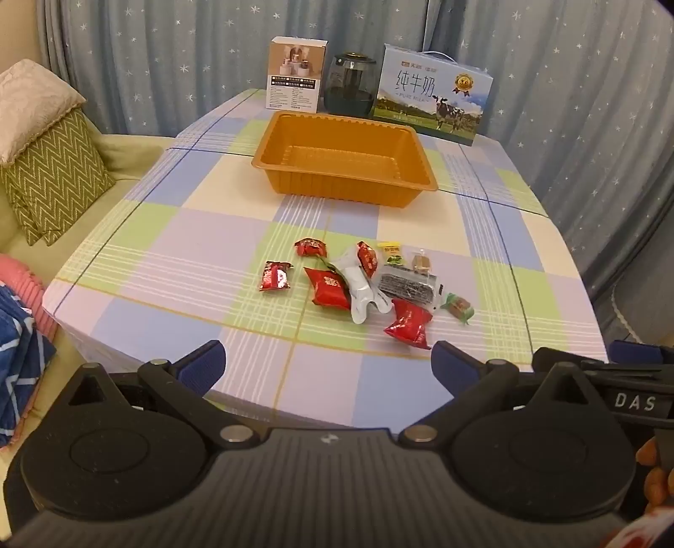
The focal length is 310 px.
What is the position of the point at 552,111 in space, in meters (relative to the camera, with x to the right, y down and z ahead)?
(0.739, -0.513, 0.750)

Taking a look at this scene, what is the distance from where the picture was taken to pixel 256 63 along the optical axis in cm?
84.5

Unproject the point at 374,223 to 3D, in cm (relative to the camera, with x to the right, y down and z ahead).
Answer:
(6.8, -6.5, 46.4)

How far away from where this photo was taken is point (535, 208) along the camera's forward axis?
571 millimetres

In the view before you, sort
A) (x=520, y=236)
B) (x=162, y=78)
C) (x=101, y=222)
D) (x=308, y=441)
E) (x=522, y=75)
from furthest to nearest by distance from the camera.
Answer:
(x=162, y=78), (x=522, y=75), (x=520, y=236), (x=101, y=222), (x=308, y=441)

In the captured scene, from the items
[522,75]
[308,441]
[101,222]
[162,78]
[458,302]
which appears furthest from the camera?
[162,78]

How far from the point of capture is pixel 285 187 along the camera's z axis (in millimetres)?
470

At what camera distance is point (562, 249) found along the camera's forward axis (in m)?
0.489

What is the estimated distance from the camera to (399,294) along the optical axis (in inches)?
14.17

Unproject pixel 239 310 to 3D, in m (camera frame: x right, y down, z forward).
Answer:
(-0.098, 0.047, 0.335)

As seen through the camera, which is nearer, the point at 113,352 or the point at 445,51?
the point at 113,352

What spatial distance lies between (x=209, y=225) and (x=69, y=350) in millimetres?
549

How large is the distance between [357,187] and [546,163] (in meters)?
0.906

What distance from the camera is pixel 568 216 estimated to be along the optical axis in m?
1.049

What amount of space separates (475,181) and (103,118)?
4.719ft

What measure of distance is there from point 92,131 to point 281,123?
1.031 metres

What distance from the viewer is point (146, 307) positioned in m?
0.318

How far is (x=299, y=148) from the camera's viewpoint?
588 mm

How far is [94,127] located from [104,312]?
119.8cm

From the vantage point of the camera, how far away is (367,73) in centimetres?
65.6

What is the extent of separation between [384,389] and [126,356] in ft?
0.898

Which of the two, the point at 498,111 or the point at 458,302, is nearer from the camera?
the point at 458,302

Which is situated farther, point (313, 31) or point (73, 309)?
point (313, 31)
